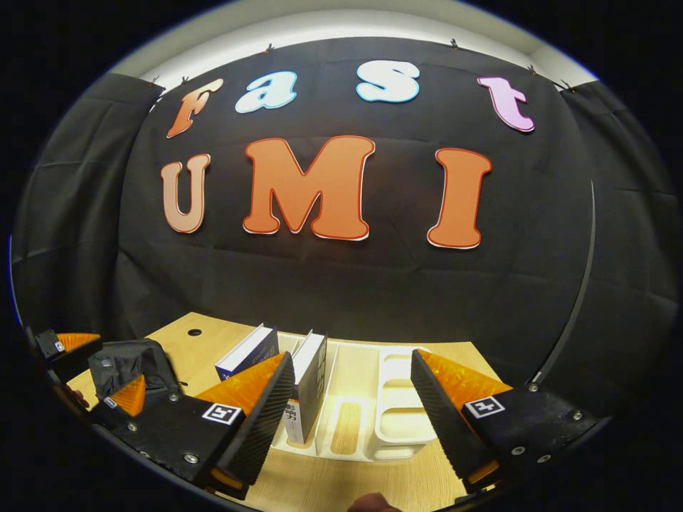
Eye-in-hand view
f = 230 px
(1) quick q: the point at (491, 316) farther from cam than the point at (189, 375)? True or false?
Solution: true
(2) Guess how far the point at (203, 336) is from the lens. Answer in mm.
Solution: 658 millimetres
(3) From where this photo was taken, how far away is the point at (317, 206) (mm)?
Solution: 607 millimetres
(4) Between the point at (317, 206) and the point at (223, 173), what's the distance (mm)?
Solution: 342 millimetres
(5) How much more depth does the point at (158, 267) have than the point at (223, 173) (mm)?
Solution: 169 millimetres
